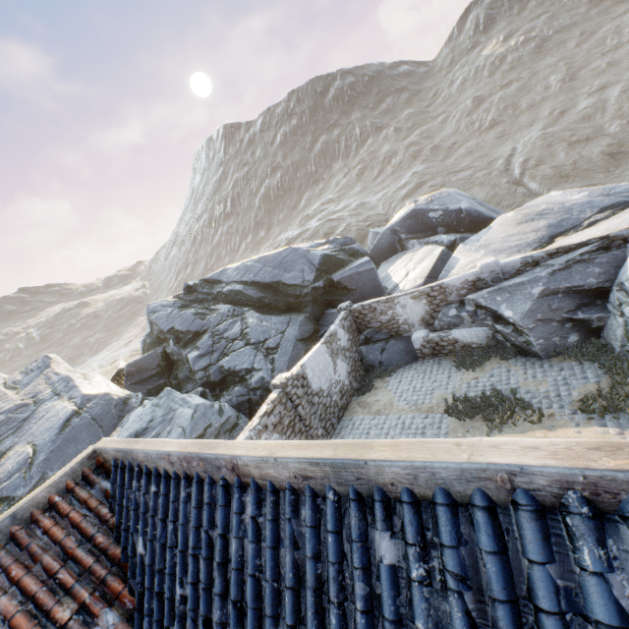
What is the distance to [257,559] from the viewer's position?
230cm

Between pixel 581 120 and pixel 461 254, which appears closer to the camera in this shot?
pixel 461 254

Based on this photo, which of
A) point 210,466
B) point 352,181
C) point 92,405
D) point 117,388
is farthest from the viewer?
point 352,181

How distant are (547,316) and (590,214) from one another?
757cm

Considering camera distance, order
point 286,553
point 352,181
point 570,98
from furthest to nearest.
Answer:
point 352,181, point 570,98, point 286,553

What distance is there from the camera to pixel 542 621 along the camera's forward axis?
1290 millimetres

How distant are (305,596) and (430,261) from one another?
1664cm

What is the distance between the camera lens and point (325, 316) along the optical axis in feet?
57.1

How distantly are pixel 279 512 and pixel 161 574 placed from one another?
5.46 feet

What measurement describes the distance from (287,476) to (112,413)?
51.9 ft

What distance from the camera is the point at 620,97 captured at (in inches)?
1352

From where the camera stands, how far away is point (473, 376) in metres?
11.6

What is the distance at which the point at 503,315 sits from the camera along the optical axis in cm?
1140

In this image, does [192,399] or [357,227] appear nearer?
[192,399]

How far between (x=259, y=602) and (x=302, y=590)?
43 cm

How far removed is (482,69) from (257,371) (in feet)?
261

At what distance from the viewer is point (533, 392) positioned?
9703 millimetres

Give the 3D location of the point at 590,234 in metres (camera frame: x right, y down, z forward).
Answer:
(10.52, -3.06, 12.00)

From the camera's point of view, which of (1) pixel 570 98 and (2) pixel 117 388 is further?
(1) pixel 570 98

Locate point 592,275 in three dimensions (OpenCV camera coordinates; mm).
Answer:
(9194, -1285, 10414)

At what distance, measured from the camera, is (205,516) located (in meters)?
2.69

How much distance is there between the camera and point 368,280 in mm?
17203

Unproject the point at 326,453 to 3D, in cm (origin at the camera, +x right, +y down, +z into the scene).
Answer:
(8, 89, 201)
